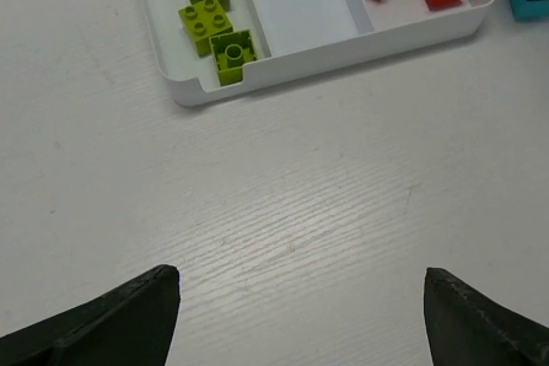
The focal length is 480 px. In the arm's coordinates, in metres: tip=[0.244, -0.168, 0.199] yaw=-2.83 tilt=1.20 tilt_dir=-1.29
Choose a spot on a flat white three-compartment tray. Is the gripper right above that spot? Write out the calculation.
Flat white three-compartment tray: pixel (338, 48)
Where the gripper would land: (286, 335)
Gap right in the picture ~ 0.031 m
Gap up in the picture ~ 0.205 m
Picture right, in the arm's axes = (cos(yaw), sin(yaw)) = (cos(-2.83), sin(-2.83)) = (-0.952, -0.307)
Picture up, in the arm's axes = (-sin(yaw), cos(yaw)) = (0.307, -0.952)
Move = gap right * picture right + gap up * picture up = 0.031 * (-0.952, -0.307) + 0.205 * (0.307, -0.952) = (0.033, -0.205) m
Goal = tip + move = (0.244, -0.168) + (0.033, -0.205) = (0.277, -0.373) m
Distance to move = sqrt(0.033**2 + (-0.205)**2) = 0.208 m
Lined up (within 0.02 m)? 0.208 >= 0.02, so no
